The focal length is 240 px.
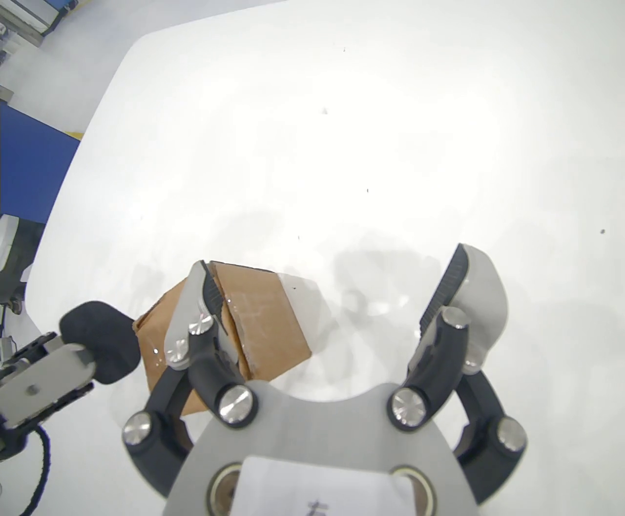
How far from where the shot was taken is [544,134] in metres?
0.175

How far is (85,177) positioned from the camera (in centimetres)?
38.7

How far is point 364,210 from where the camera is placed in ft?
0.686

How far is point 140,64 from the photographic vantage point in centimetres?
40.8

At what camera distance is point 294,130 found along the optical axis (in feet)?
0.831

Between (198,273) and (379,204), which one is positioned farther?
(379,204)

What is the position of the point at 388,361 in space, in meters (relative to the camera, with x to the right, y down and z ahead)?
(0.050, 0.085, 0.177)

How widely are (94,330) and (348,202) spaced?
8.62 inches

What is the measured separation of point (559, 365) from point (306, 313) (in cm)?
17.6

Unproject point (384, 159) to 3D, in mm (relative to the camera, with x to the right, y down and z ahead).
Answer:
(56, -81, 213)

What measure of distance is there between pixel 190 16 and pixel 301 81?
2447 millimetres

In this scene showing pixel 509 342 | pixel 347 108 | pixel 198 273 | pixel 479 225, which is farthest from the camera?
pixel 347 108

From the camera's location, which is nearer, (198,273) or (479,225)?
(198,273)

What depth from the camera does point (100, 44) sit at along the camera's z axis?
7.339 feet

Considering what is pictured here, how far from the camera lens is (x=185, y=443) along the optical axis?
0.066 meters

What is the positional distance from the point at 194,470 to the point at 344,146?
240mm

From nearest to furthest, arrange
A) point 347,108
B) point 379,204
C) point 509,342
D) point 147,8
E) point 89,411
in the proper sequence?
point 509,342 < point 379,204 < point 347,108 < point 89,411 < point 147,8

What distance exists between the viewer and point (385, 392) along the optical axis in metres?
0.059

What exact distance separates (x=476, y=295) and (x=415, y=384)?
36 mm

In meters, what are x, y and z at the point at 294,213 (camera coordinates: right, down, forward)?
(-0.027, -0.035, 0.232)

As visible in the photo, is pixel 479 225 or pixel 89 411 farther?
pixel 89 411

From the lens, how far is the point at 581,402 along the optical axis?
136 mm

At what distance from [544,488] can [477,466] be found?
157mm
